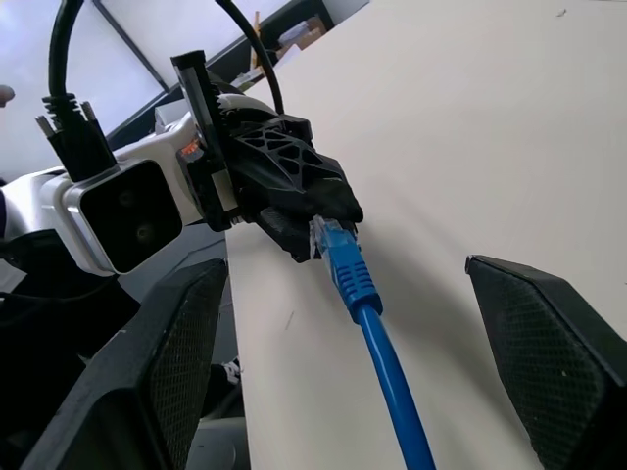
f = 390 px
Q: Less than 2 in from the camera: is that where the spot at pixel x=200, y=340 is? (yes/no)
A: No.
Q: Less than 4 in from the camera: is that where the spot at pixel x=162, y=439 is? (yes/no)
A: Yes.
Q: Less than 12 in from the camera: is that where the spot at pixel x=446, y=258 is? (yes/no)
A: Yes.
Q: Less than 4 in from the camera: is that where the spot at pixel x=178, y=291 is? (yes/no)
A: Yes.
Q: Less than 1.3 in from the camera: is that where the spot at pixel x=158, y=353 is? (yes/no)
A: No.
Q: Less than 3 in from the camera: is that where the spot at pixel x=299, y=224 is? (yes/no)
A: No.
